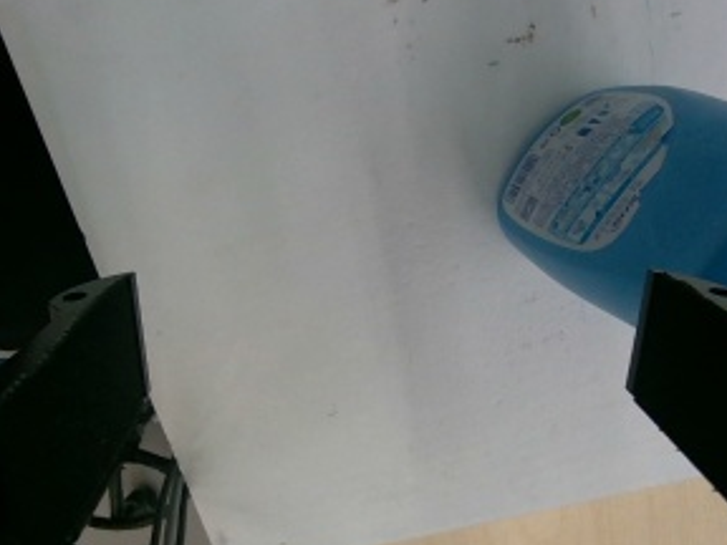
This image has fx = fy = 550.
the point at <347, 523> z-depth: 13.6 inches
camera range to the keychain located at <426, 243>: not found
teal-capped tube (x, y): can't see any teal-capped tube
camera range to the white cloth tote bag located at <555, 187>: not visible
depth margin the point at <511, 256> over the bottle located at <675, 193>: 5.3 inches
